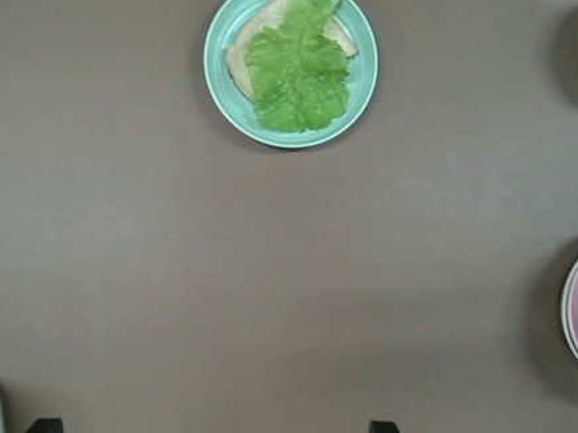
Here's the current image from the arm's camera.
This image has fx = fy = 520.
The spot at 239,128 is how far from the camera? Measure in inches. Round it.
Approx. 23 in.
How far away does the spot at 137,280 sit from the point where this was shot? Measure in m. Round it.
Approx. 0.58 m.
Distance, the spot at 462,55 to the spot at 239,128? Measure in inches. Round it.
Approx. 11 in.
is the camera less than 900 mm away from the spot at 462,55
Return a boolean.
True
